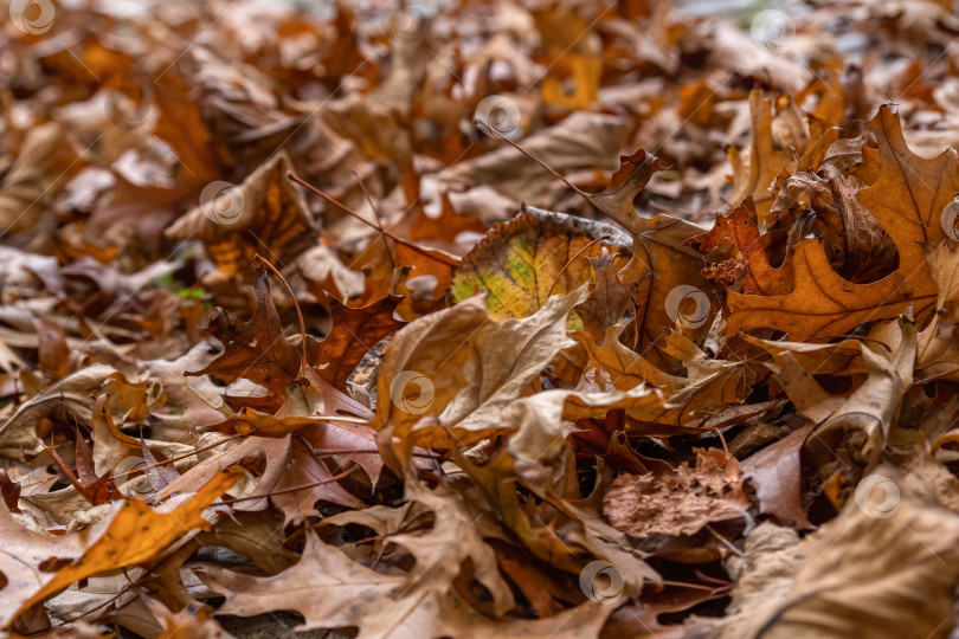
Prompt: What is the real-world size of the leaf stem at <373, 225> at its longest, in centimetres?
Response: About 7.6 centimetres, I think.

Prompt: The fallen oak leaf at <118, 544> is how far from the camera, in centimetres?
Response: The fallen oak leaf at <118, 544> sits about 34.2 centimetres away.

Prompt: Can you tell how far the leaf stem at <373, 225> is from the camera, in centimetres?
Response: Close to 45.0 centimetres.

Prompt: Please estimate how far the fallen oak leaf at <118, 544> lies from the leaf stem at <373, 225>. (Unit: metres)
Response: I get 0.160 metres.

